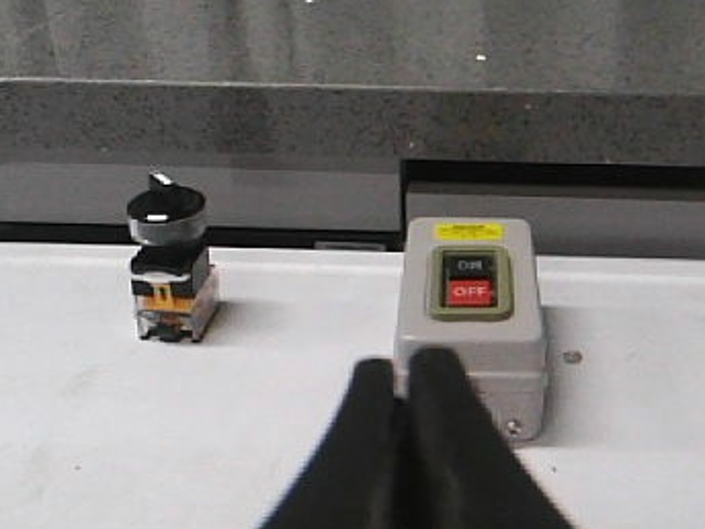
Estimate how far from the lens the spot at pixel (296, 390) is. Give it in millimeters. about 441 millimeters
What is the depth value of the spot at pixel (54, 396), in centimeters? about 44.4 centimeters
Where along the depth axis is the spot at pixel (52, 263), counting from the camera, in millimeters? about 542 millimeters
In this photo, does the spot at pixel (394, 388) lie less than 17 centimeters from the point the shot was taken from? yes
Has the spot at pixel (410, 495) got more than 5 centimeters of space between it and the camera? yes
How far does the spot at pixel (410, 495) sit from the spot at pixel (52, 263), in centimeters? about 48.1 centimeters
